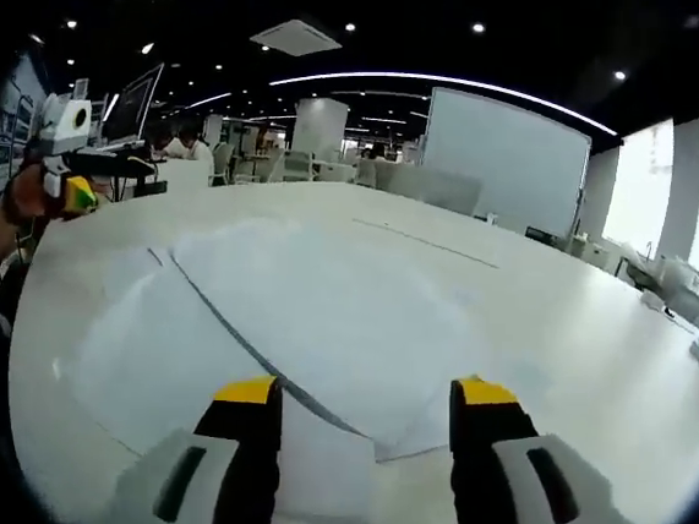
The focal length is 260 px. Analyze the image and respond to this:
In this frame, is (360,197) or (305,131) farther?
(305,131)

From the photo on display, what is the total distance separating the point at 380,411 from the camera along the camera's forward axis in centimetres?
12.2

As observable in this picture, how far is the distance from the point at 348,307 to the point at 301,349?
0.07 meters

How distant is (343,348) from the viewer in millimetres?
168

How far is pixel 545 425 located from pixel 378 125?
554.4 centimetres

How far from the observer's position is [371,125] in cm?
484.1

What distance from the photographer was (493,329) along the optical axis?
0.702ft

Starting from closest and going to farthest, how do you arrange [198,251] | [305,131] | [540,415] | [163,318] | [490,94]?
[540,415]
[163,318]
[198,251]
[490,94]
[305,131]

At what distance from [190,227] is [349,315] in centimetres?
30.4

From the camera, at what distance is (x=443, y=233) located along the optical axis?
1.802 feet

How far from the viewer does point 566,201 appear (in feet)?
3.10

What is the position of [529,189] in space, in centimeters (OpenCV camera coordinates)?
(89.1, -37.3, 102.1)

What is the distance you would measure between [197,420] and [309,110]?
563.8 cm

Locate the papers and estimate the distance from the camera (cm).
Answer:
[279,325], 18.0 cm

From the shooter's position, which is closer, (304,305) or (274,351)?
(274,351)

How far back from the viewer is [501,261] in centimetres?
43.3

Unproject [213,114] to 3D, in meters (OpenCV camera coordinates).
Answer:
(-3.235, -3.447, 4.701)

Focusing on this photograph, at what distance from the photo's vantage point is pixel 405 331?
0.20 m

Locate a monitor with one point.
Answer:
[132, 102]
